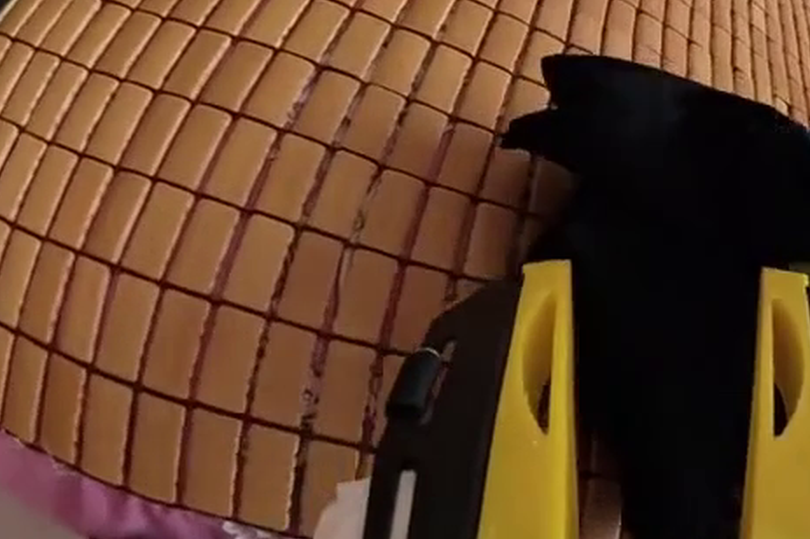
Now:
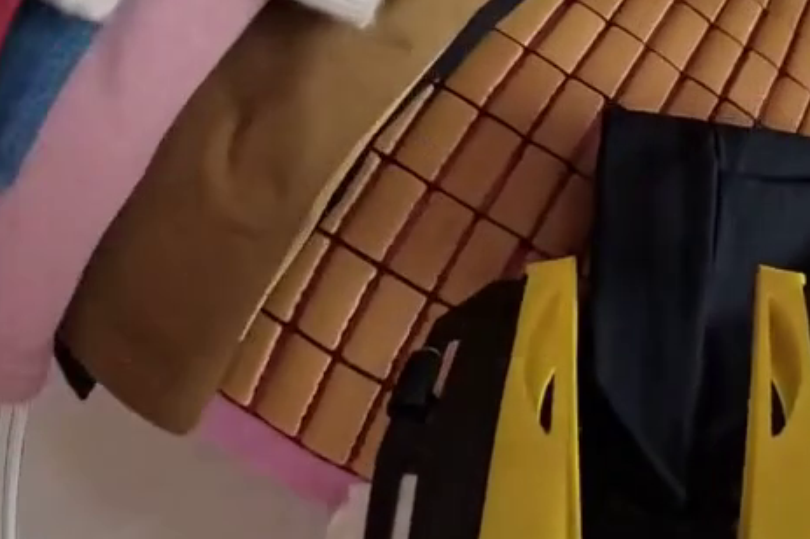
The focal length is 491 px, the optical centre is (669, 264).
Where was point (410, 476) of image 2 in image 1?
on the gripper
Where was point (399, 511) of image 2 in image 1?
on the gripper
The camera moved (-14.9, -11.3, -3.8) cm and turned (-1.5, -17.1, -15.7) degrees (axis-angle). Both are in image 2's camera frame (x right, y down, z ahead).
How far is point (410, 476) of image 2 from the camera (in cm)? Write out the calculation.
In image 1: it moves with the camera, so can't triangulate
Estimated depth ≈ 6.8 cm
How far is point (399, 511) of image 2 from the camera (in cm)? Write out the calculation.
In image 1: it moves with the camera, so can't triangulate
Estimated depth ≈ 6.3 cm
